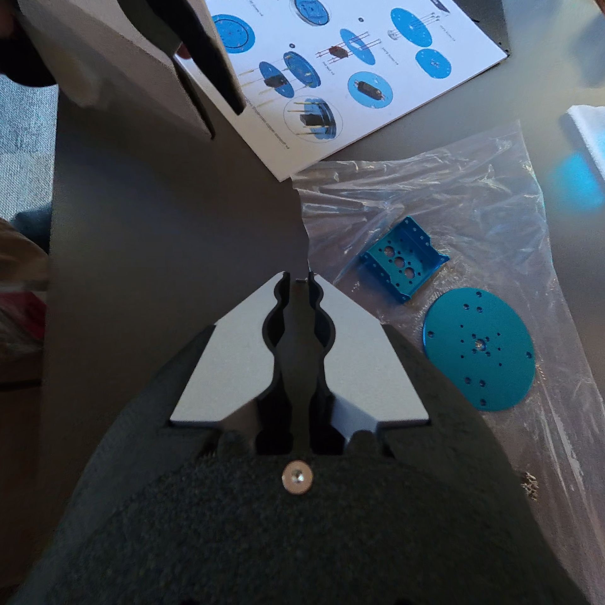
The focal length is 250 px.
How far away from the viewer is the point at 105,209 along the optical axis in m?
0.152

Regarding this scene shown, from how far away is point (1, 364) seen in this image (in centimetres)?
12.3

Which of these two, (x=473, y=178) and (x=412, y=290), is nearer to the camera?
(x=412, y=290)

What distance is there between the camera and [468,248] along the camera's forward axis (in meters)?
0.187

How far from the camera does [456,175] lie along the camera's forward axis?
0.653ft

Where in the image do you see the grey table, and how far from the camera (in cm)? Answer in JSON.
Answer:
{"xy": [164, 212], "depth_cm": 15.7}

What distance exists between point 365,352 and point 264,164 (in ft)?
0.510

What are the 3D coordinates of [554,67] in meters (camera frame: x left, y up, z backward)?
(-0.267, 0.249, -0.268)

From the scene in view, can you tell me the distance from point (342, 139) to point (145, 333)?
0.632 feet

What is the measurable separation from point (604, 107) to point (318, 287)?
37.9 centimetres

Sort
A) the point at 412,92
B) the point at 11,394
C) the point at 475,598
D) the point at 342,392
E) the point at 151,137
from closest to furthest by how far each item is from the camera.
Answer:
the point at 475,598 → the point at 342,392 → the point at 11,394 → the point at 151,137 → the point at 412,92

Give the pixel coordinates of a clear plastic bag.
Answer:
(458, 183)

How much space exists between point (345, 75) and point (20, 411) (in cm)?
31.0

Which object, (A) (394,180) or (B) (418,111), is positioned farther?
(B) (418,111)

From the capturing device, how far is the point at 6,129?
937 millimetres

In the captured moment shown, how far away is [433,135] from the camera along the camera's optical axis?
213mm

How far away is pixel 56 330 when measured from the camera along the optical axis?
13.1 cm

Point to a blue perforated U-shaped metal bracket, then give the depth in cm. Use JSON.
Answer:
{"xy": [402, 258], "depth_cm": 17.5}

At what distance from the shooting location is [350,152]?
194mm

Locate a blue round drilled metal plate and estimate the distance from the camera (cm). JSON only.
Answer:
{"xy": [478, 349], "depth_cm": 16.7}

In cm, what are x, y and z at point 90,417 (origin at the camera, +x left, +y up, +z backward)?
(10.3, -5.6, -12.4)
